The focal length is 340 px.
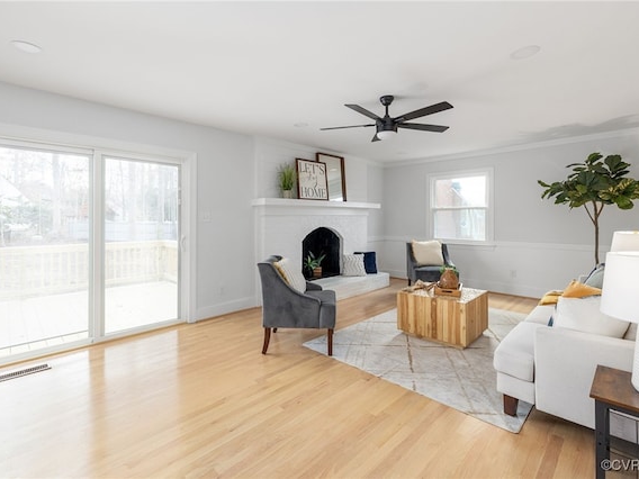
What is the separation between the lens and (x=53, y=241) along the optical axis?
10.4ft

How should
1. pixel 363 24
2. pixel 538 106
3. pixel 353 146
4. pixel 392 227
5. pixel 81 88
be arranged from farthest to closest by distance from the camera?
pixel 392 227 > pixel 353 146 > pixel 538 106 > pixel 81 88 > pixel 363 24

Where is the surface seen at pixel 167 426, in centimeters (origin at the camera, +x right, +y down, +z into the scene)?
(-94, 115, 207)

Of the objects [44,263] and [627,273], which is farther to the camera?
[44,263]

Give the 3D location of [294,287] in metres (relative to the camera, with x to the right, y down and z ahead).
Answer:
(-0.25, 0.47, 3.37)

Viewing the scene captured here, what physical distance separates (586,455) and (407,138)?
13.6 feet

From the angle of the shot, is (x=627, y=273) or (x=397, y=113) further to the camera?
(x=397, y=113)

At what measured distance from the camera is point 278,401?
237 centimetres

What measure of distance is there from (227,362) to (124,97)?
2669 millimetres

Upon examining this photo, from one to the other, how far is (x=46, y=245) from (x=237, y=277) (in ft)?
6.99

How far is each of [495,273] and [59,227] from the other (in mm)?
6142

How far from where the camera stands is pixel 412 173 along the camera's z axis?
22.6 ft

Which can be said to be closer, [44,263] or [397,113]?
[44,263]

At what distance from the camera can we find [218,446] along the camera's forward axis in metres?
1.90

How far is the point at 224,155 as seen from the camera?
442 centimetres

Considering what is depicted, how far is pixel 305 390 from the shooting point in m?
2.53

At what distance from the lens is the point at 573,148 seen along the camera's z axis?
197 inches

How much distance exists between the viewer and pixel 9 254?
293 cm

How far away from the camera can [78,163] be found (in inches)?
131

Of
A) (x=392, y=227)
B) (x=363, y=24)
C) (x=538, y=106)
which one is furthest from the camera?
(x=392, y=227)

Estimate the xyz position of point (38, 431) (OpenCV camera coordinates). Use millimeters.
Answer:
(-1684, 1150, 1997)

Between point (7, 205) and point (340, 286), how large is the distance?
4.00 meters

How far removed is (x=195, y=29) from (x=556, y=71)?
2740 millimetres
